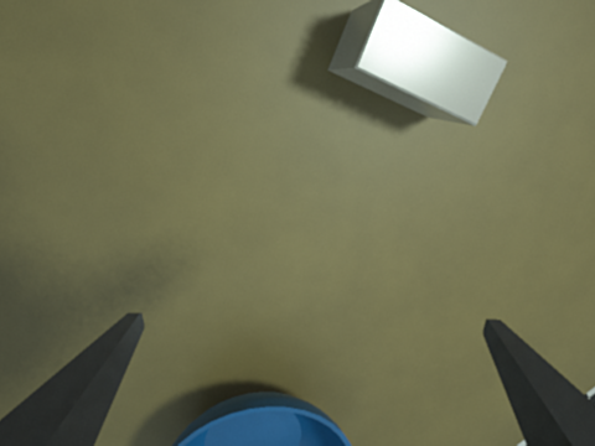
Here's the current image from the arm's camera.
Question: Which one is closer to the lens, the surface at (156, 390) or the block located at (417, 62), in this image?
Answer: That would be the block located at (417, 62).

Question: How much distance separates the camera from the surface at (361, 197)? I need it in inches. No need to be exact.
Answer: 10 inches, roughly.

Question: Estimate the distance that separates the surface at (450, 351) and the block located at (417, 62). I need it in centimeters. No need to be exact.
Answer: Best guess: 21 centimeters.

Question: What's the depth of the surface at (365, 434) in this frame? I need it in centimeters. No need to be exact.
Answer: Approximately 32 centimeters.

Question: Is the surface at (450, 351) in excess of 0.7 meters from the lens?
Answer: No.

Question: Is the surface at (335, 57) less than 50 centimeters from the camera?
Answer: Yes.

